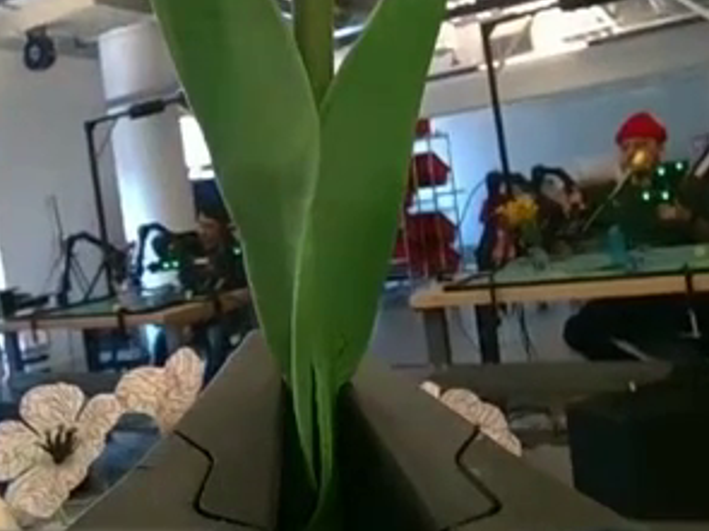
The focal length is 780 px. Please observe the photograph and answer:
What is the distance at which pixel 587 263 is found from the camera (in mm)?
2816

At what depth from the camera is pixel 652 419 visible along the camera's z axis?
2114 millimetres

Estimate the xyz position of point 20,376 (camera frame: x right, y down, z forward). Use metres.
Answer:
(-1.688, 0.561, 3.766)

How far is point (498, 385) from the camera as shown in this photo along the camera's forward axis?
270.1 cm

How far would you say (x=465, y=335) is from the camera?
3228mm

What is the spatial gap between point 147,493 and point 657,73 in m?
4.834

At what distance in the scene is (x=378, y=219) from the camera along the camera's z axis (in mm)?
87

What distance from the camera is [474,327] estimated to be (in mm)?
3254

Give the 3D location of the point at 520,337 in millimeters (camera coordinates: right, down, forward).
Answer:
(660, 291, 3335)

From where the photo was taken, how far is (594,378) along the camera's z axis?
2.575 meters

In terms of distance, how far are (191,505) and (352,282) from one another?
33 millimetres

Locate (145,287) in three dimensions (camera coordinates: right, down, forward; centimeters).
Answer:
(-101.3, 10.4, 367.8)

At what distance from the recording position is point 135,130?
16.919ft

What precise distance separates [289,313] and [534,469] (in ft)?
0.099

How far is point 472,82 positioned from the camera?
4.382 meters

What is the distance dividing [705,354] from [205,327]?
6.301 ft
